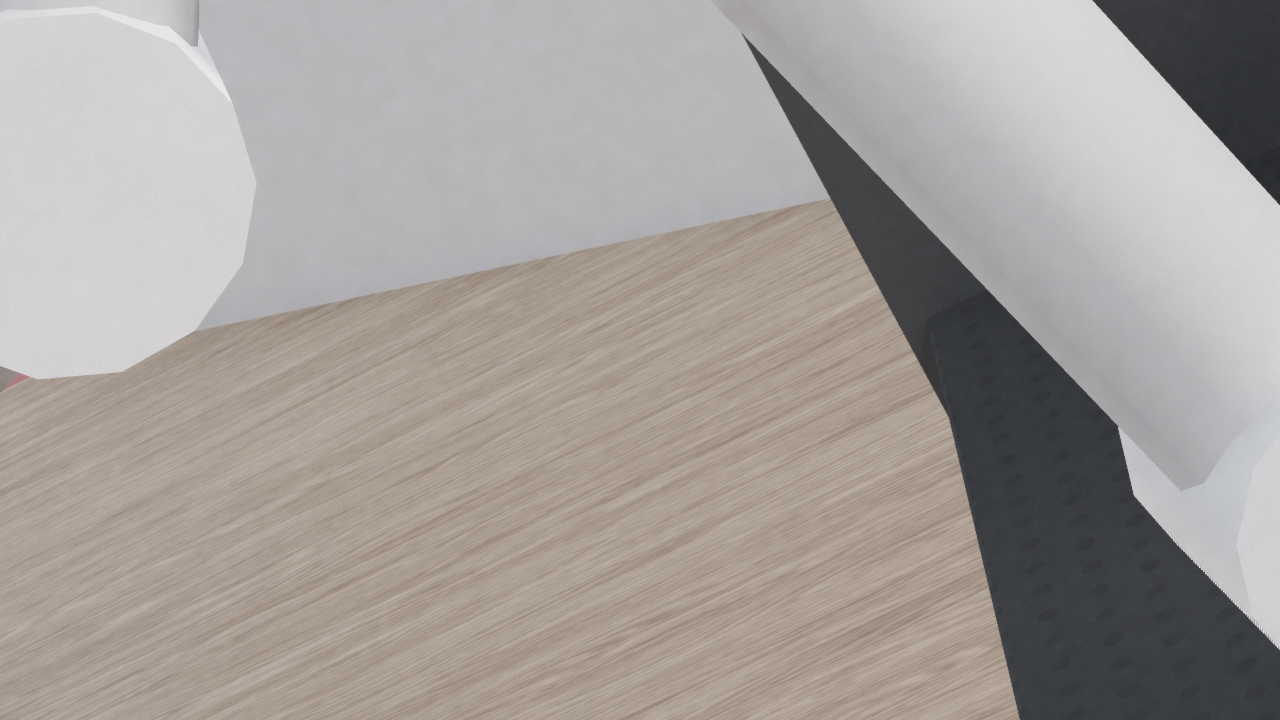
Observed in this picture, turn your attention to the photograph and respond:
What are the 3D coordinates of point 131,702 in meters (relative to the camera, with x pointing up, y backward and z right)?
(-0.353, -4.341, -0.524)

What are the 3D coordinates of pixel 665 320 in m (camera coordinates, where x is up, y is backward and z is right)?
(0.043, -4.541, 0.028)

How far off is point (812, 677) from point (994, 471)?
211.6 centimetres

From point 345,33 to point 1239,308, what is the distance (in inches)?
158.26

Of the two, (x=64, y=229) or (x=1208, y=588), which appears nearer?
(x=64, y=229)

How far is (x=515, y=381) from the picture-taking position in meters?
4.61

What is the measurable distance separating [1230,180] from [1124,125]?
32 mm

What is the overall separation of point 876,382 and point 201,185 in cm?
326.1

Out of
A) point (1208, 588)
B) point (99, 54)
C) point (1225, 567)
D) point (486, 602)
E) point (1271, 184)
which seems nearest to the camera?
point (99, 54)

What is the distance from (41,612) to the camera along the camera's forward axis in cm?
470.9

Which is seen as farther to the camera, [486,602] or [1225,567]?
[486,602]

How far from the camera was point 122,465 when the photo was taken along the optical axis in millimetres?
5015

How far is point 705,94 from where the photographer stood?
462.6 cm

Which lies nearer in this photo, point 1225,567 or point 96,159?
point 96,159

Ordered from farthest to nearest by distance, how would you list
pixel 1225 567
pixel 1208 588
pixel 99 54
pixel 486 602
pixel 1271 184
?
1. pixel 486 602
2. pixel 1271 184
3. pixel 1208 588
4. pixel 1225 567
5. pixel 99 54

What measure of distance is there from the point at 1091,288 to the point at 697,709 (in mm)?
2801

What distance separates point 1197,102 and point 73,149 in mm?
851

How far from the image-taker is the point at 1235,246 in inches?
35.23

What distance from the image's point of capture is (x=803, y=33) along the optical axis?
868 mm

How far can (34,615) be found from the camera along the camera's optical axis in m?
4.71

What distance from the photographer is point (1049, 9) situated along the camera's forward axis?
0.88 meters

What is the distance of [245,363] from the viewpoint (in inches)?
201.61

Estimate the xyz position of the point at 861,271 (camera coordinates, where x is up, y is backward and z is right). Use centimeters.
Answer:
(9.2, -438.3, 23.1)
